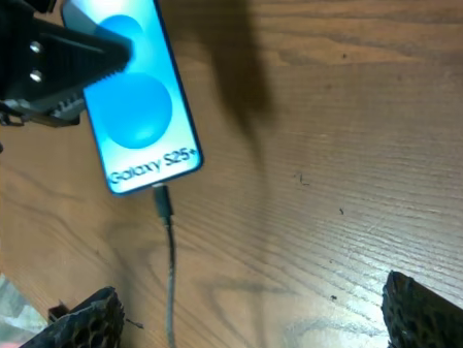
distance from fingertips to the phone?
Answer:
7.4 inches
